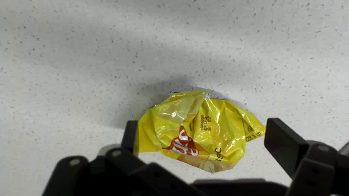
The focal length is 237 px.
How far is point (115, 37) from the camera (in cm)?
24.2
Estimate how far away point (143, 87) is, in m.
0.28
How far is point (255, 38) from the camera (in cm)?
23.1
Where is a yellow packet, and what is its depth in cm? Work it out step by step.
Pixel: (204, 134)
Edges: (144, 113), (248, 141)
Size in the image = sqrt((248 - 144)^2 + (141 - 113)^2) = 108 px
True size: about 12.5 cm
Distance = focal length * true size / size in the image = 237 * 12.5 / 108 = 27.4 cm
